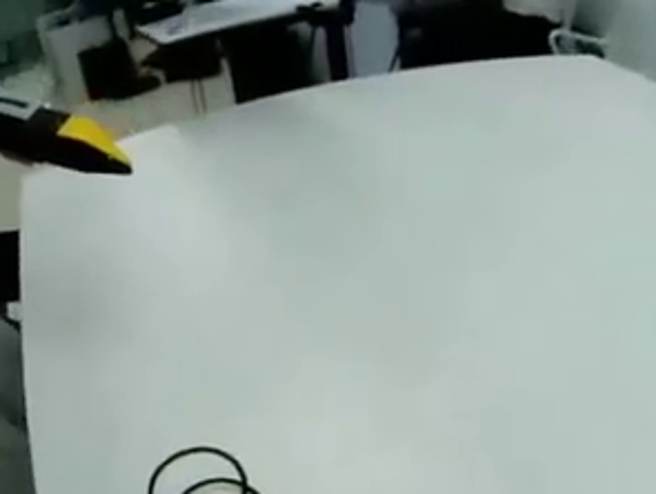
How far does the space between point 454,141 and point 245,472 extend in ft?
1.28

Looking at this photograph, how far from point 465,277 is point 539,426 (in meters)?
0.11

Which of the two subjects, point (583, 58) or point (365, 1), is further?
point (365, 1)

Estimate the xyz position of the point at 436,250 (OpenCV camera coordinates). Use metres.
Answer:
(0.076, 0.002, 0.319)

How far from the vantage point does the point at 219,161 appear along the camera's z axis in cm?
44.3

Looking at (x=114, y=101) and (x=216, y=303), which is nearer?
(x=216, y=303)

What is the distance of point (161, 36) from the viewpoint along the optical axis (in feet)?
1.89

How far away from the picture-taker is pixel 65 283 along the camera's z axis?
0.974 ft

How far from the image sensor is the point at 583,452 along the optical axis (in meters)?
0.19

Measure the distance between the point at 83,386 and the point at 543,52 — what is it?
6.930ft

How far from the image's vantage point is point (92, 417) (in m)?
0.21

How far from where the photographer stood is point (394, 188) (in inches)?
15.28

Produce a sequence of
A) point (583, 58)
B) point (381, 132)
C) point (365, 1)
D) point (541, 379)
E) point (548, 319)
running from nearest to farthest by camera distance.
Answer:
point (541, 379) → point (548, 319) → point (381, 132) → point (583, 58) → point (365, 1)

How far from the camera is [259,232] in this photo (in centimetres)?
33.9

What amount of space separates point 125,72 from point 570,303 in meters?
3.43

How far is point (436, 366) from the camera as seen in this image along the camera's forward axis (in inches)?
9.35

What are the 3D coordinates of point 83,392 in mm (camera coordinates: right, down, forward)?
(-129, 79, 219)

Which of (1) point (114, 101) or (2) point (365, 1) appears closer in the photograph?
(2) point (365, 1)

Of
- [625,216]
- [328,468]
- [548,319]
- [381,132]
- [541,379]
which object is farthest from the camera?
[381,132]

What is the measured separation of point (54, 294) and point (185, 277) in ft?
0.32

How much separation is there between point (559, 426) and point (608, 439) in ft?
0.10

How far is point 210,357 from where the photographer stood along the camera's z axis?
0.24m

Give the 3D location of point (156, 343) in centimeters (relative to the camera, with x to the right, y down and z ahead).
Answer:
(-9.6, 5.5, 25.0)
